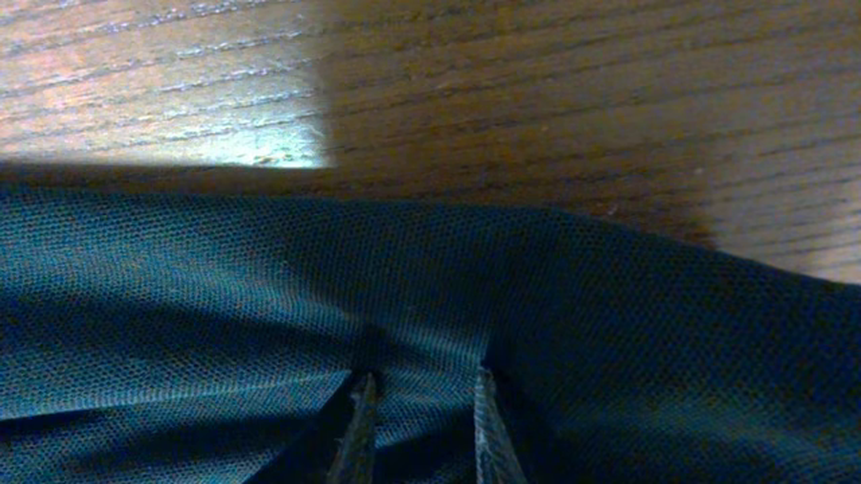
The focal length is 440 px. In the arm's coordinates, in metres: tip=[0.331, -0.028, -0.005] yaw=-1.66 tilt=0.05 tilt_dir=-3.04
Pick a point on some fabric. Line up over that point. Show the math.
Fabric: at (198, 308)
Going straight down, the gripper lands at: (425, 400)
Gap right in the image ≈ -0.045 m
Gap up in the image ≈ 0.022 m
Image right, in the arm's axes = (cos(yaw), sin(yaw)) = (cos(-1.66), sin(-1.66)) = (-0.089, -0.996)
Image up, in the arm's axes = (-sin(yaw), cos(yaw)) = (0.996, -0.089)
Move = gap right · image right + gap up · image up = -0.045 · (-0.089, -0.996) + 0.022 · (0.996, -0.089) = (0.026, 0.043) m
Goal = tip + move = (0.331, -0.028) + (0.026, 0.043) = (0.357, 0.015) m
Distance to move = √(0.026² + 0.043²) = 0.050 m
Already lined up (within 0.02 m)? 0.050 ≥ 0.02, so no
